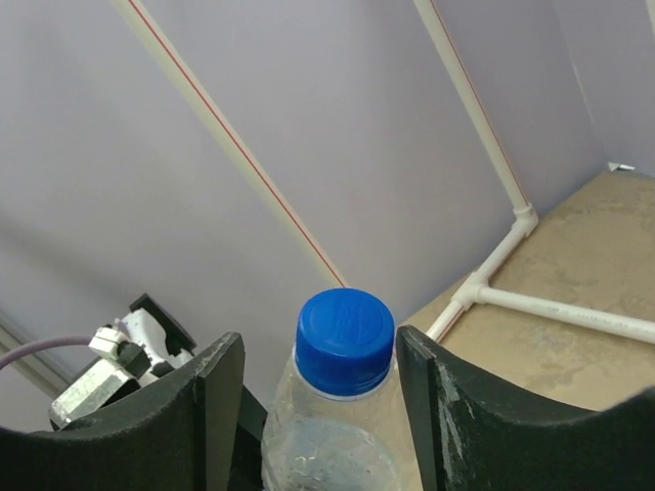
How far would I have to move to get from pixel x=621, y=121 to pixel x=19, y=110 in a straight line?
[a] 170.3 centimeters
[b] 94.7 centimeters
b
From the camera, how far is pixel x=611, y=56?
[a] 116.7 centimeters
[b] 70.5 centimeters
b
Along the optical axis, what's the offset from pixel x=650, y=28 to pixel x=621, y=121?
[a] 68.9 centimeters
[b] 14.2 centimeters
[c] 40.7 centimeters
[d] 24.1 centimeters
b
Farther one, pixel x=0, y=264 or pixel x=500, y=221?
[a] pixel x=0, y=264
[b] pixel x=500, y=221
b
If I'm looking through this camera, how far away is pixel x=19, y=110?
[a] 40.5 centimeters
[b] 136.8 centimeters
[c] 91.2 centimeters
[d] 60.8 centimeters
d
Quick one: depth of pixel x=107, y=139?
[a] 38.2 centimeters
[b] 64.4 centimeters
b
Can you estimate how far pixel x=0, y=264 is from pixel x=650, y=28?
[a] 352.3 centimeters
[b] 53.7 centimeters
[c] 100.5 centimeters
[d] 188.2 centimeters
c
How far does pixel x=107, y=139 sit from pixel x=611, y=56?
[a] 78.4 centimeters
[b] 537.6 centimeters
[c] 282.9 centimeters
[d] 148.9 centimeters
a
